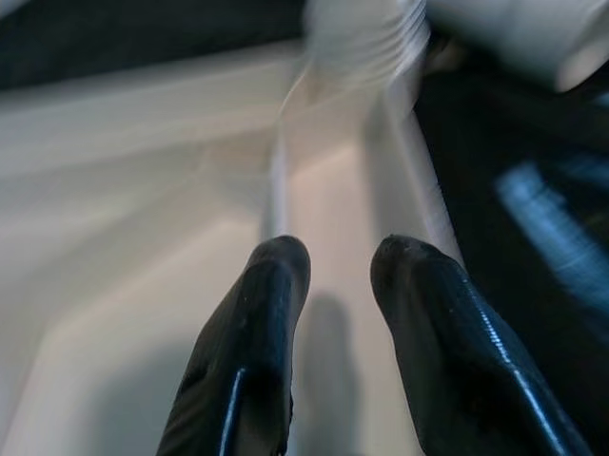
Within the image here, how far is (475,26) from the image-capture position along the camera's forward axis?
0.214m

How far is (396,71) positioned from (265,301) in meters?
0.152

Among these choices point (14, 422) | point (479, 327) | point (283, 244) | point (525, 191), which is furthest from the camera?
point (525, 191)

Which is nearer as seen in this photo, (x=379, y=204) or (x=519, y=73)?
(x=379, y=204)

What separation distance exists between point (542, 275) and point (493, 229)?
24 millimetres

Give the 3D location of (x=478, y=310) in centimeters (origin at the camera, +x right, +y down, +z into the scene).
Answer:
(2.8, 1.4, 6.4)

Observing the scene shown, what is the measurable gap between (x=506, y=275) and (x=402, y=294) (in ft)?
0.269

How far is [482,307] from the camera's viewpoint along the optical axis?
6.5cm

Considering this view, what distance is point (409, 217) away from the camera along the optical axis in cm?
14.4

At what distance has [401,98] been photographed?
0.180 meters

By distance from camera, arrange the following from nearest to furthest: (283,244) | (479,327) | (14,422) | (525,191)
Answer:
(479,327)
(283,244)
(14,422)
(525,191)

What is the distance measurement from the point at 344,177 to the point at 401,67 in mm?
62

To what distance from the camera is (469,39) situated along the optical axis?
219 mm

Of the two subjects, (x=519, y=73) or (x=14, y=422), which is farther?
(x=519, y=73)

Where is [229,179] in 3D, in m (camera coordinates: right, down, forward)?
(-0.036, -0.022, 0.173)

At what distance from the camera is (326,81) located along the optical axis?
190 millimetres

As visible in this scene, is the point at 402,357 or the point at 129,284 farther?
the point at 129,284

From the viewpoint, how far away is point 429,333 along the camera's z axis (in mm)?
65

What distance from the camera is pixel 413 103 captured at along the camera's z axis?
0.656 ft

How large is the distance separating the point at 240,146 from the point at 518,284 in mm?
132

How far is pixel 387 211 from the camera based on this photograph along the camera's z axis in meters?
0.150

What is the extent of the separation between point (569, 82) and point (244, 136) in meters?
0.162

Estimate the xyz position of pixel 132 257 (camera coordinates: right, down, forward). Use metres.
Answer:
(-0.071, 0.012, 0.153)
